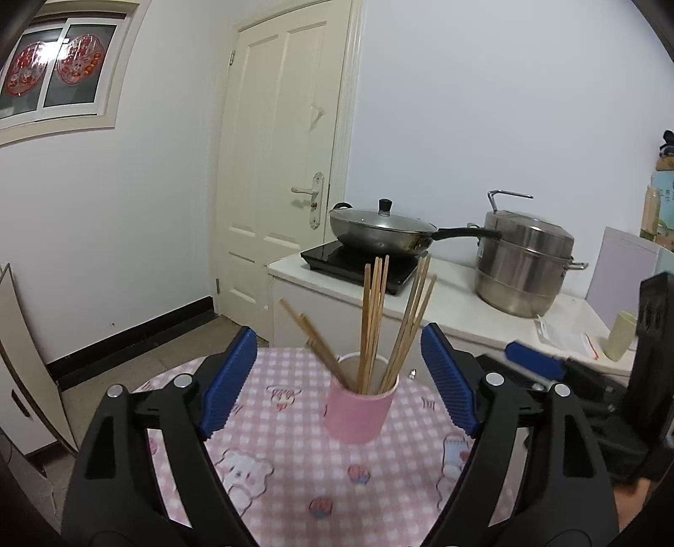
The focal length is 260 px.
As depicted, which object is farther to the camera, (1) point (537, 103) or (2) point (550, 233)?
(1) point (537, 103)

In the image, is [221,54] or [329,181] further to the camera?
[221,54]

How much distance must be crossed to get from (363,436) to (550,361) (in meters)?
0.242

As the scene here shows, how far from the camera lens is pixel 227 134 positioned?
1336mm

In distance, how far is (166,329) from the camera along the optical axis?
1.427 m

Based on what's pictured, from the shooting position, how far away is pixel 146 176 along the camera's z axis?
1111 millimetres

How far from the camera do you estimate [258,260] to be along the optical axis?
142.0 centimetres

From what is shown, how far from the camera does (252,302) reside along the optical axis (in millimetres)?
1532

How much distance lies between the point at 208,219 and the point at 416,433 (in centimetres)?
167.7

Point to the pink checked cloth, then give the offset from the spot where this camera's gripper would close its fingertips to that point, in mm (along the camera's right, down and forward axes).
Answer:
[287, 425], offset (-72, 197, 174)

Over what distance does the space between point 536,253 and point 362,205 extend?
2.317 ft

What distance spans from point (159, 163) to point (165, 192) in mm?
181

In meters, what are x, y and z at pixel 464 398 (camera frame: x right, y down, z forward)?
(0.042, 0.046, 0.071)

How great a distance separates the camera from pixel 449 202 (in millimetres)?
876

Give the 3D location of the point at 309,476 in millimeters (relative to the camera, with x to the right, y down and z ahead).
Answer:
(-35, 261, 230)

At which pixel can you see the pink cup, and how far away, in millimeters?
(360, 406), 254 millimeters

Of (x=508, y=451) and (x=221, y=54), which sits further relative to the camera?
(x=221, y=54)

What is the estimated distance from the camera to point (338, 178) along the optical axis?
1.057 meters

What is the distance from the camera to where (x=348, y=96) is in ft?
3.090
